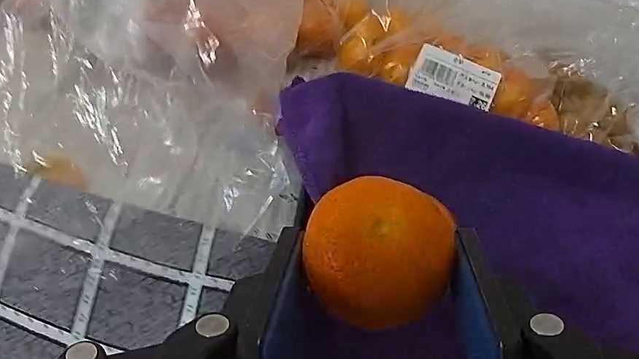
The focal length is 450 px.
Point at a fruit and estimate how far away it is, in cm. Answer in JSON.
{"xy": [378, 239], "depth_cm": 10.0}
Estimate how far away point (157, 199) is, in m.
0.175
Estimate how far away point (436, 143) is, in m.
0.244
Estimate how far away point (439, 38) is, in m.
0.303
